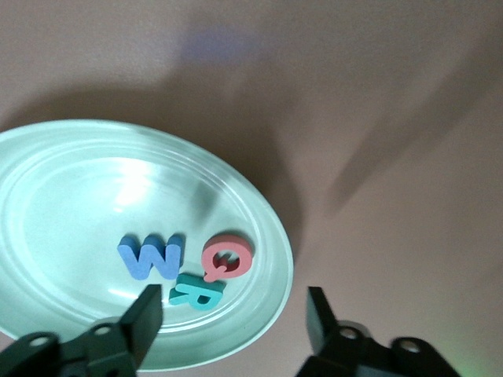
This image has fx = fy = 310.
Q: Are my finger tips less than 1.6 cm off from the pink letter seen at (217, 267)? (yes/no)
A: no
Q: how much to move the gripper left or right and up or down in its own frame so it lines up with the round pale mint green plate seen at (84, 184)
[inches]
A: In gripper coordinates, pointing the fingers straight at the round pale mint green plate seen at (84, 184) calls for a shift of 3.3 in left and 2.6 in up.
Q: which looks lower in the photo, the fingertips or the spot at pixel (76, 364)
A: The spot at pixel (76, 364) is lower in the photo.
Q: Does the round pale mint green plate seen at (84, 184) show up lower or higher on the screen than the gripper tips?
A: The round pale mint green plate seen at (84, 184) is higher in the image.
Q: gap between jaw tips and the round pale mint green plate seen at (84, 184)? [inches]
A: The fingertips are 4.2 in from the round pale mint green plate seen at (84, 184).
